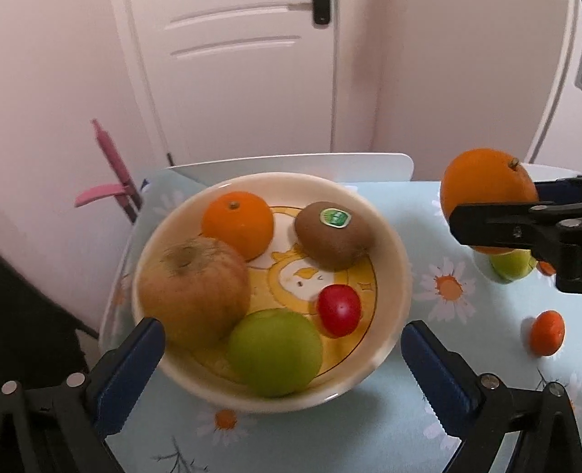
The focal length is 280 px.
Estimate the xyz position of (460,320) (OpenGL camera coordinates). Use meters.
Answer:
(0.137, -0.067, -0.189)

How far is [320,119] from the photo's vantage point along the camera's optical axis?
3.668 ft

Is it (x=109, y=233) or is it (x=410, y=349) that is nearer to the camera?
(x=410, y=349)

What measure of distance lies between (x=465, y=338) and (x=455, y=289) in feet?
0.151

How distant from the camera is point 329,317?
171 millimetres

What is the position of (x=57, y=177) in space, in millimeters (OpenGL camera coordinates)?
(-611, 158, -535)

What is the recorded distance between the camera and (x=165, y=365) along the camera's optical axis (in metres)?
0.142

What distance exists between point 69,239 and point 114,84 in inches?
23.21

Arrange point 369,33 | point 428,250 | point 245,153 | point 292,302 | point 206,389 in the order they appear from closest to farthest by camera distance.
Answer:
point 206,389 → point 292,302 → point 428,250 → point 369,33 → point 245,153

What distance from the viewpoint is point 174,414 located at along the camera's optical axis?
0.494 ft

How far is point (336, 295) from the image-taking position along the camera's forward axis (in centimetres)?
17.6

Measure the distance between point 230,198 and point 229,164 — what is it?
0.073 meters

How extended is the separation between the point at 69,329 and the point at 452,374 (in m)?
0.526

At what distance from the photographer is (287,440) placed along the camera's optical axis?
142mm

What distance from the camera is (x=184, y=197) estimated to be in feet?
0.845

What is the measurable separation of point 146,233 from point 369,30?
41.75 inches

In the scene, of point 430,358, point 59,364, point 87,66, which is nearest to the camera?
point 430,358

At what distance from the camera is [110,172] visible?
31.68 inches

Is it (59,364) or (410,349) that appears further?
(59,364)

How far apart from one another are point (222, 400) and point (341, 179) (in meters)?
0.235

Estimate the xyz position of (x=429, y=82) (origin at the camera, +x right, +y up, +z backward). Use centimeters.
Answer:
(39.3, 43.5, -63.4)

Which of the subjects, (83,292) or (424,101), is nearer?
(83,292)

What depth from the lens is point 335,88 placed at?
101.3 centimetres
